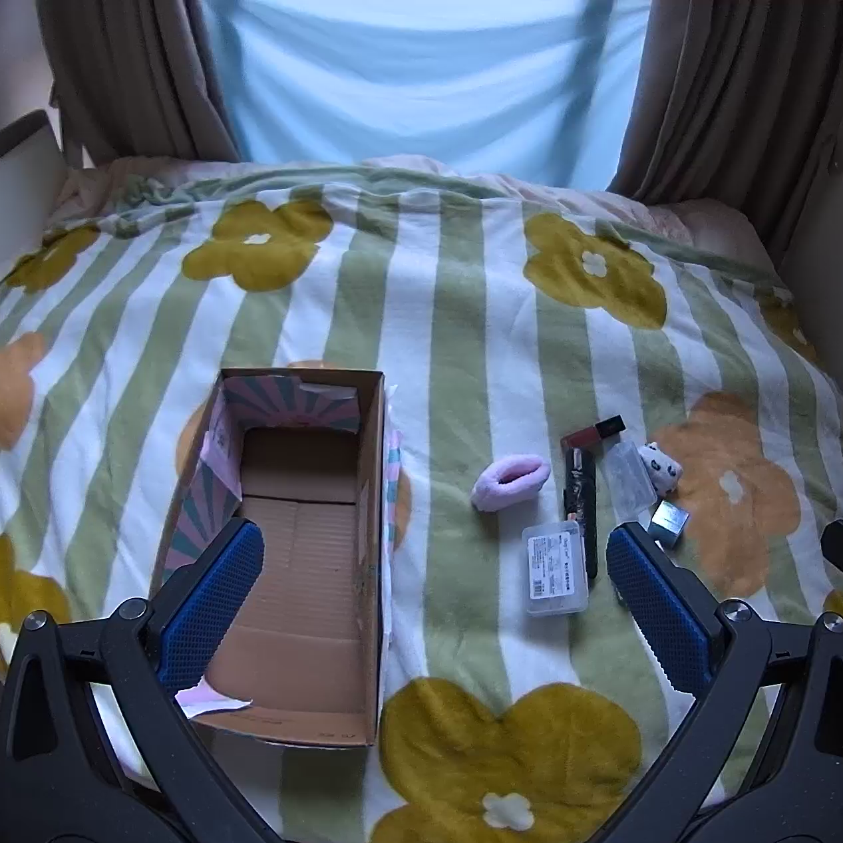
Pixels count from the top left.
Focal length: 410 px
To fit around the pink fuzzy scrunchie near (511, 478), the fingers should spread 2 inches.
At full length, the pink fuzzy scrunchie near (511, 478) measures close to 3 inches.
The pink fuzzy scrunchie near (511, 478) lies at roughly 16 inches from the camera.
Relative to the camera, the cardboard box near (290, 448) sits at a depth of 17 inches.
